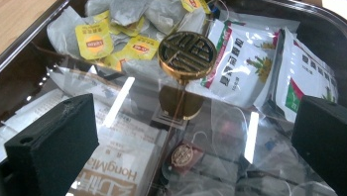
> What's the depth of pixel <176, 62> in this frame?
Approximately 4.5 in
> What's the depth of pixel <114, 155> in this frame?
Approximately 5.7 in
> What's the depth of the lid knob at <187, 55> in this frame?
Approximately 4.6 in
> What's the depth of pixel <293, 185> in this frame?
Approximately 5.1 in
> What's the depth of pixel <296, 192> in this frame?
Approximately 5.0 in
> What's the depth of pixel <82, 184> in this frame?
Approximately 5.2 in
